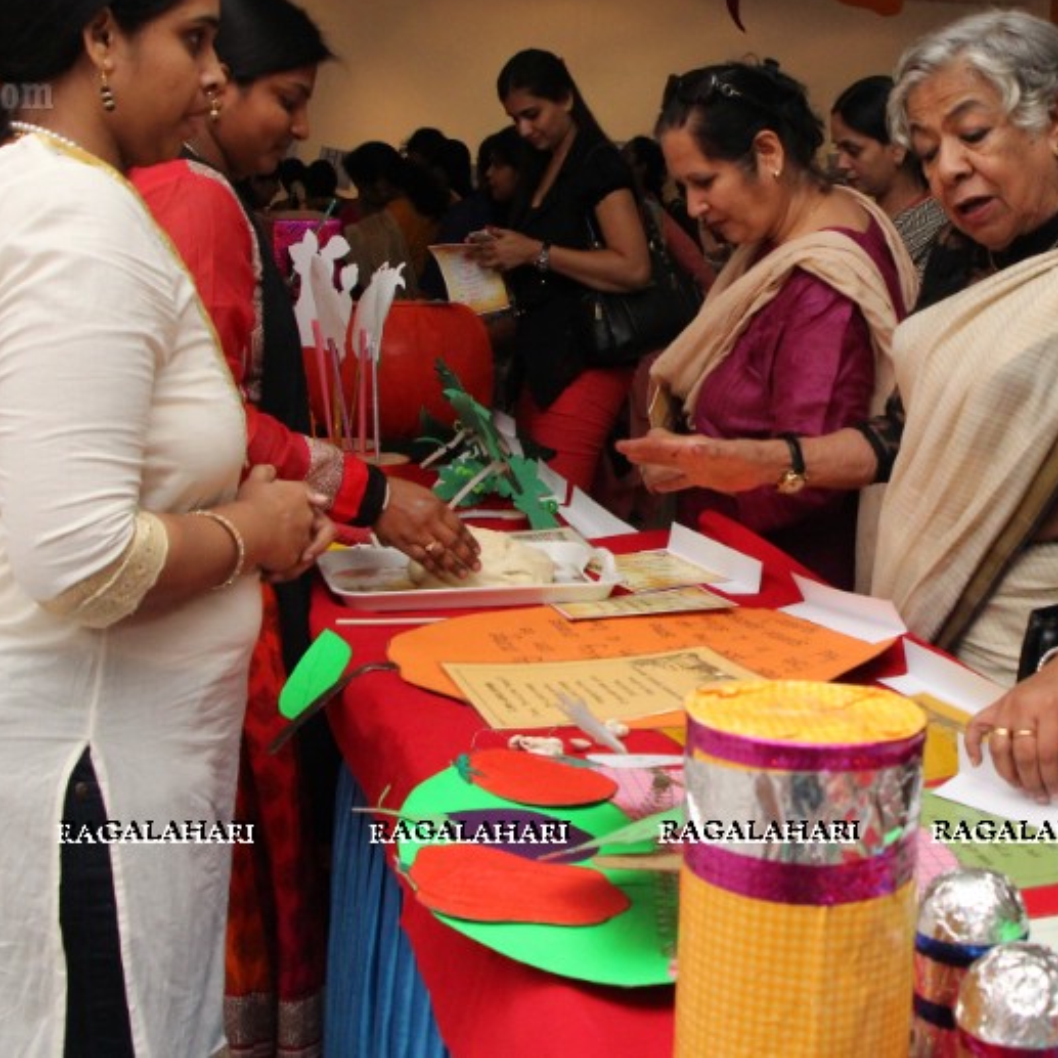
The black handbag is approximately 0.26 meters in width.
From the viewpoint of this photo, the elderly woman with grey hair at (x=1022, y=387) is 2.05 meters away.
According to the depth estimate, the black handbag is 3.77 meters from the camera.
